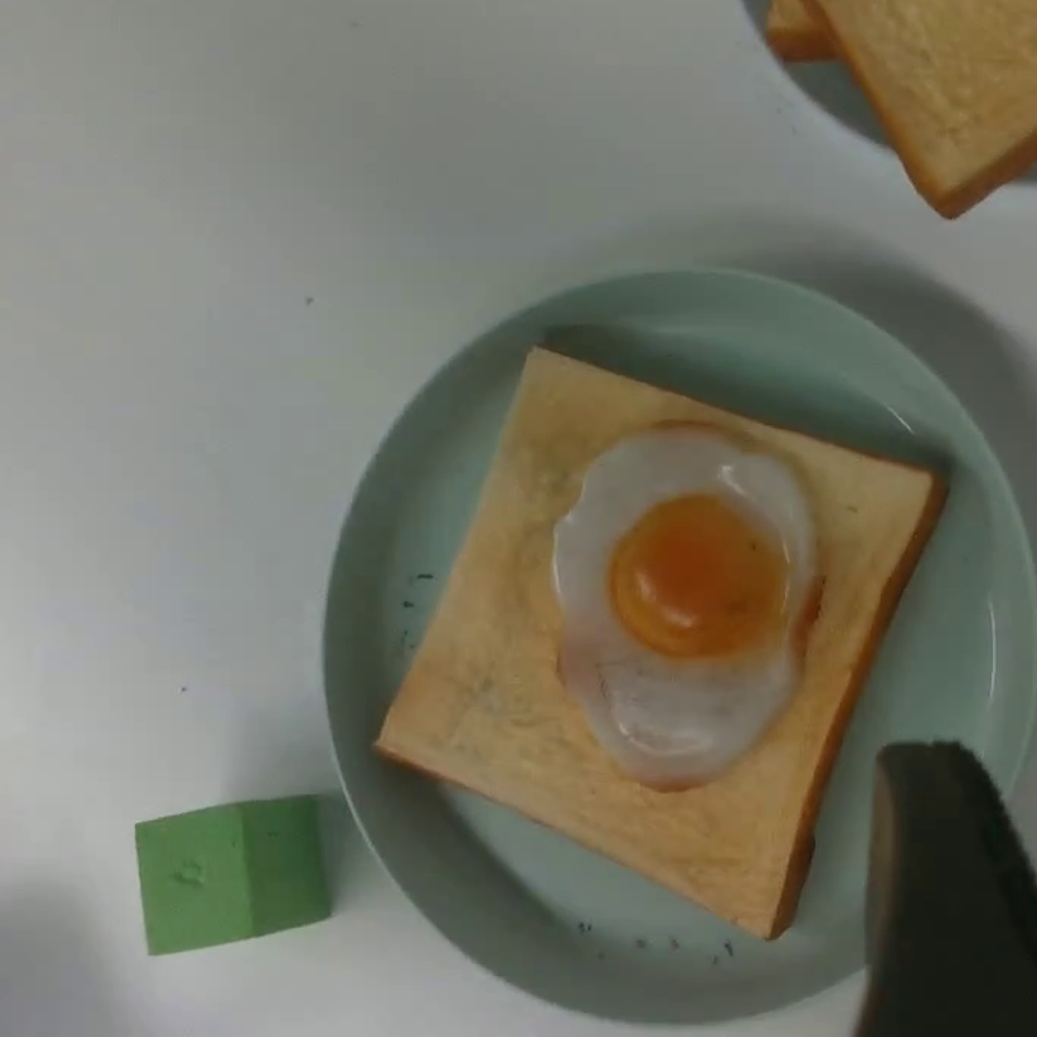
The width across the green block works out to 4.7 cm.
